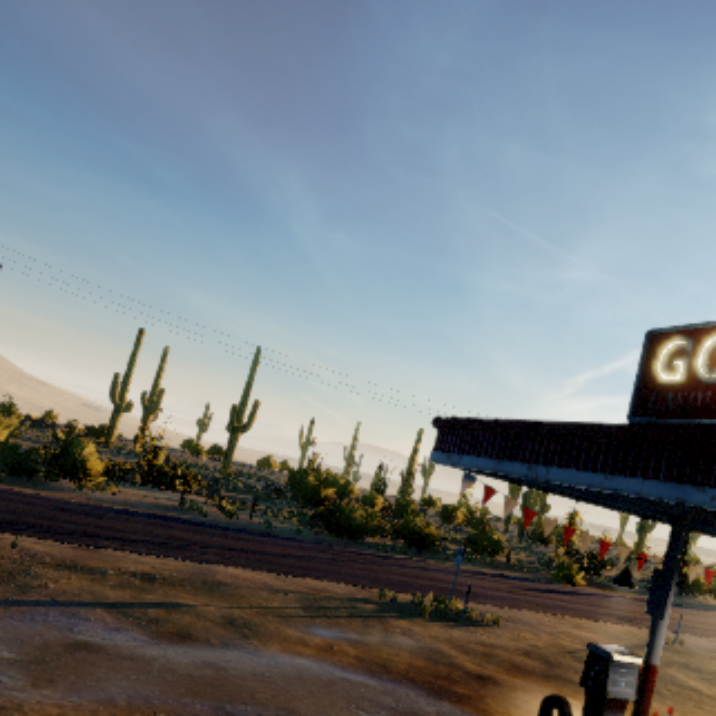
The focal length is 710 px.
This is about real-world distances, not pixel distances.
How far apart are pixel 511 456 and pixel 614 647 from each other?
3890mm

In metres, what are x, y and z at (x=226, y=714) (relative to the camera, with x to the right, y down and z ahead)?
(-1.69, 4.78, 9.56)

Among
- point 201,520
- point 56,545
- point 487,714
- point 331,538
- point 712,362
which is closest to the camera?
point 712,362

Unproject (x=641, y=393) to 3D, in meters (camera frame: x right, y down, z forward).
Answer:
(4.53, 0.58, 10.77)

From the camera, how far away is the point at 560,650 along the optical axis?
1757 centimetres

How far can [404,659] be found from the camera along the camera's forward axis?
551 inches

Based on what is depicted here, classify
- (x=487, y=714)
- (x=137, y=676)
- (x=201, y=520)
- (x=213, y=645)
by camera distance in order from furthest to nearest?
(x=201, y=520) > (x=213, y=645) > (x=487, y=714) > (x=137, y=676)

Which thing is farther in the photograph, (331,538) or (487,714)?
(331,538)

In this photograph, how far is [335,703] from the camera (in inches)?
423

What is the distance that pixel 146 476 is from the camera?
127ft

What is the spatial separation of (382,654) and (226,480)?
38419 millimetres

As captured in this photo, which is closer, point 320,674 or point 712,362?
point 712,362

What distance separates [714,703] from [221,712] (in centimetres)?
1241

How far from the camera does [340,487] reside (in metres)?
60.3

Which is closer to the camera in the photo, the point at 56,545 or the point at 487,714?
the point at 487,714

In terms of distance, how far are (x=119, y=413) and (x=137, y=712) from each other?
53663mm

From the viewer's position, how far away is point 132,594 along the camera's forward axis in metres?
14.9

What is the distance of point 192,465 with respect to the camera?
60.0 metres

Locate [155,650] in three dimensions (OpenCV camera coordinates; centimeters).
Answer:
(-314, 471, 1175)

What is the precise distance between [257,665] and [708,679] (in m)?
13.3

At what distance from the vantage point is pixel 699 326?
998cm

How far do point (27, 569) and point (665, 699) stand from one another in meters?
14.0

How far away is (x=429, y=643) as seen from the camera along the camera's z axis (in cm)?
1550
